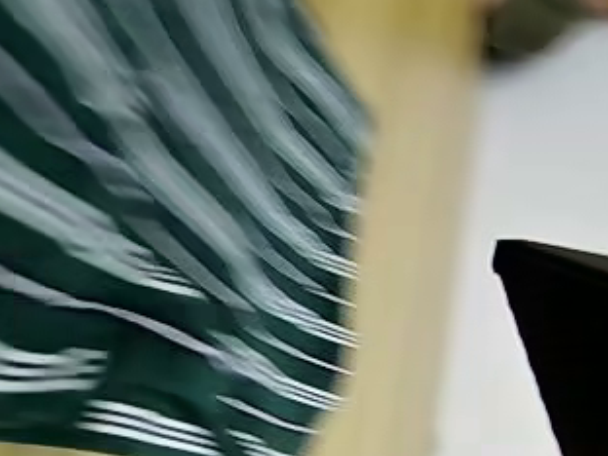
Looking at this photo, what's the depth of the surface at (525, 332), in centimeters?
It's 9.5 centimeters away.
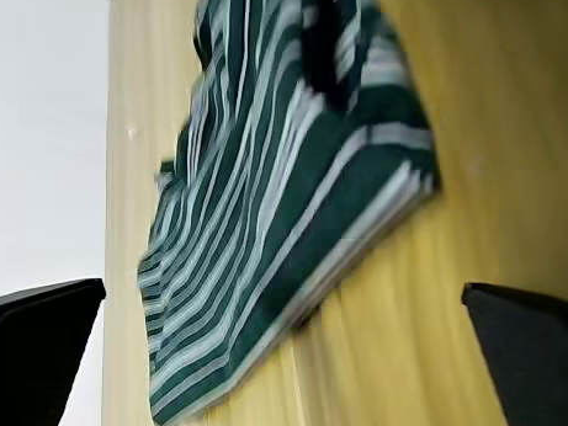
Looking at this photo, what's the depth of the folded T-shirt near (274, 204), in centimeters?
It's 16.0 centimeters away.
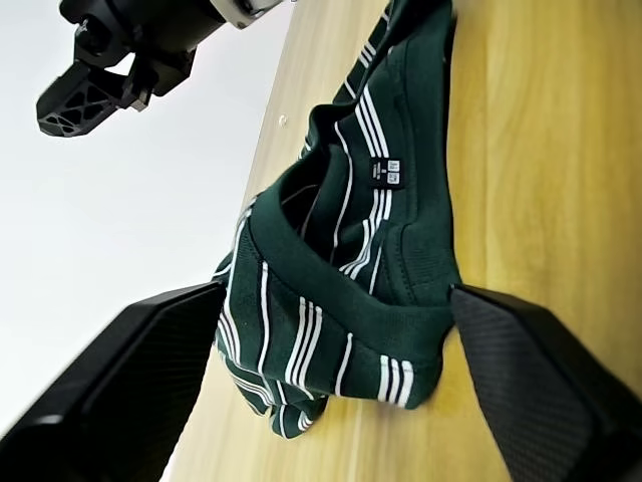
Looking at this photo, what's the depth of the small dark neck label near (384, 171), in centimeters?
It's 15.6 centimeters away.
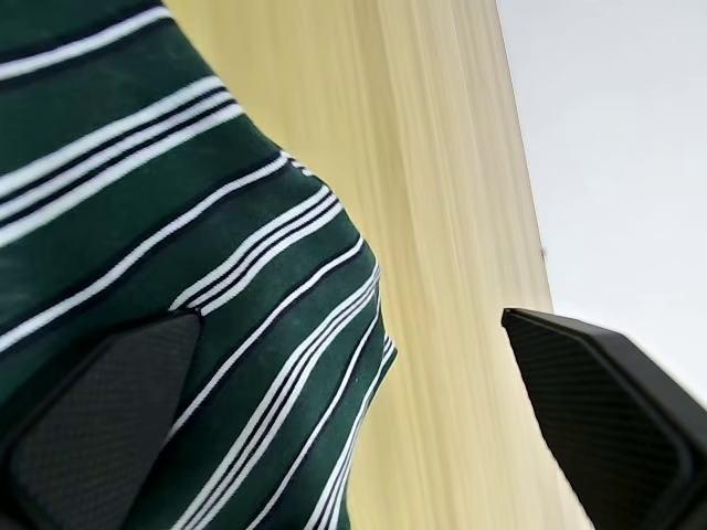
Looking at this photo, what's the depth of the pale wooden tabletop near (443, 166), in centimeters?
It's 27.7 centimeters away.
